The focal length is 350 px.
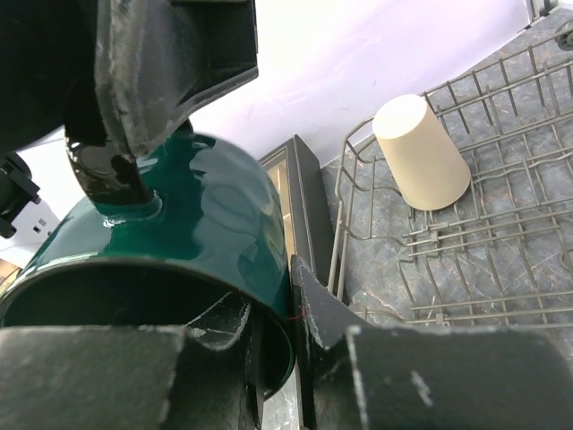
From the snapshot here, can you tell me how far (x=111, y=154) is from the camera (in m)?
0.09

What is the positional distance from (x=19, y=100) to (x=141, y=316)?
10.2 cm

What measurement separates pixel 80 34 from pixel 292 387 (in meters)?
0.42

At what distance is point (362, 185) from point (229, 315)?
19.88 inches

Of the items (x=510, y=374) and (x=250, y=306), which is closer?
(x=510, y=374)

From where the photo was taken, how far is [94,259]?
85mm

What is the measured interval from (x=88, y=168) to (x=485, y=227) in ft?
1.34

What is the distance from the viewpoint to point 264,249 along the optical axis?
0.11 m

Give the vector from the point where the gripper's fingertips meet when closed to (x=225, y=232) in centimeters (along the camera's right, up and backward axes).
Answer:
(-1.5, 1.6, 4.7)

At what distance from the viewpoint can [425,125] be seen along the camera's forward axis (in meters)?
0.36

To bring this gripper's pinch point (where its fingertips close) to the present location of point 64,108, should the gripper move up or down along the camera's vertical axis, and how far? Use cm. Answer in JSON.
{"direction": "up", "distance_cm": 4.5}

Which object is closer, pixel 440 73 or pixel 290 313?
pixel 290 313

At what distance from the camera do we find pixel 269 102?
0.66 meters

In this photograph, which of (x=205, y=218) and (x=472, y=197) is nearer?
(x=205, y=218)

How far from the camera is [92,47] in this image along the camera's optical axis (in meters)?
0.09

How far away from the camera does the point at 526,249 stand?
351 mm

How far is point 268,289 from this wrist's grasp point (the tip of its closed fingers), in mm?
48

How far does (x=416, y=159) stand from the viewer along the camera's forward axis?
0.38 metres

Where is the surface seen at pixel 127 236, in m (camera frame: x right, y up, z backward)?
(-0.041, -0.005, -0.091)

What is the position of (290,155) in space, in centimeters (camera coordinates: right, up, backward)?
(1.0, 10.5, -61.4)

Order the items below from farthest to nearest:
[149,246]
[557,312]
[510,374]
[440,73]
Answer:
1. [440,73]
2. [557,312]
3. [149,246]
4. [510,374]

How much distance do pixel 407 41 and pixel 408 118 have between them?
334mm

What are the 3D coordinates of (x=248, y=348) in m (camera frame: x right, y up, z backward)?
(-0.007, -0.027, -0.070)

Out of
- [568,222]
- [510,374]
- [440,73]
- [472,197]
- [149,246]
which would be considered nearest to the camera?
[510,374]

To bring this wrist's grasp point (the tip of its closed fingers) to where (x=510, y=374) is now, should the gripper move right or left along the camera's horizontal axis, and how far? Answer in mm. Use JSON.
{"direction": "right", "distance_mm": 22}

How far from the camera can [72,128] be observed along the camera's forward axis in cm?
8.3

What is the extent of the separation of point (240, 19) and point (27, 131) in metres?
0.07
